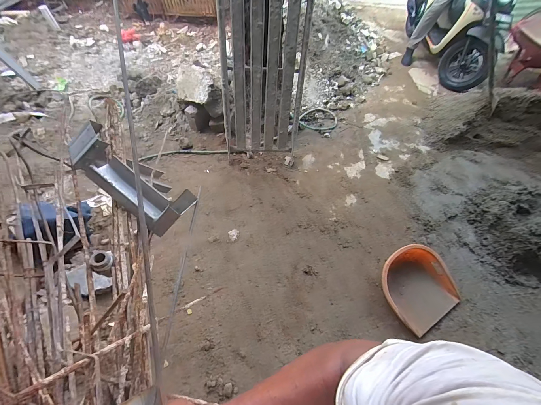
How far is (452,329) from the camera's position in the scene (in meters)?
1.334

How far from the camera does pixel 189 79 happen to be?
6.451ft

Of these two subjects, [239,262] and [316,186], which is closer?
[239,262]

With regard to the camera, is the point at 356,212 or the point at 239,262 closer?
the point at 239,262

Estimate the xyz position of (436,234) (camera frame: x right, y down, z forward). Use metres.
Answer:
(1.113, 0.216, 1.675)

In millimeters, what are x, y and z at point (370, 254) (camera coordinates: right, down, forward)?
(646, 335, 1612)

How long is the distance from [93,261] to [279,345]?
3.532 feet

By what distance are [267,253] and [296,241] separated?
0.723ft

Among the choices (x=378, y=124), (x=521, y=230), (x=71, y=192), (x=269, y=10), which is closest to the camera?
(x=269, y=10)

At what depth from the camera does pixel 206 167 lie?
1928mm

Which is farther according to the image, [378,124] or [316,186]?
[378,124]

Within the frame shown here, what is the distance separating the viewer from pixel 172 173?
1.859m

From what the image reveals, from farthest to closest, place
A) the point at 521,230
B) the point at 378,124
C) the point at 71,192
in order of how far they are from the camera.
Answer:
the point at 378,124 > the point at 71,192 > the point at 521,230

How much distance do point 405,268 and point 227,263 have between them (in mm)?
1058

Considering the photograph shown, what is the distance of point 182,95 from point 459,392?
225.7 cm

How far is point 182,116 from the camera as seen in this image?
2141 millimetres

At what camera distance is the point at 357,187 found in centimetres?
192.9

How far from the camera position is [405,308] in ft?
4.547

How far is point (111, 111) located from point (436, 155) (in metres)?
2.820

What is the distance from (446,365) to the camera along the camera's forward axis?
19.0 centimetres

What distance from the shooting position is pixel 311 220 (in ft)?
5.733

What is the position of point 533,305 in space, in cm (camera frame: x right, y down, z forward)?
(151.5, 59.4, 144.2)

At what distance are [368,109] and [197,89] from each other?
64.79 inches
